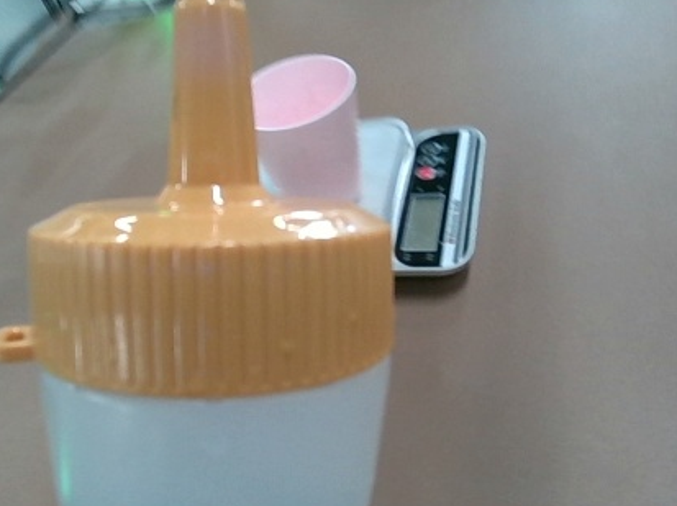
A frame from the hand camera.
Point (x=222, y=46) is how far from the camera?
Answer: Depth: 92 mm.
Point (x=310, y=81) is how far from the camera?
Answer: Depth: 407 mm.
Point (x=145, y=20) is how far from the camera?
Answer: Depth: 872 mm.
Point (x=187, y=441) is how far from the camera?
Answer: Depth: 79 mm.
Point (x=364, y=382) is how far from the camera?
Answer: Depth: 182 mm.
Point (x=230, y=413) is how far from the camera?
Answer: Depth: 79 mm.
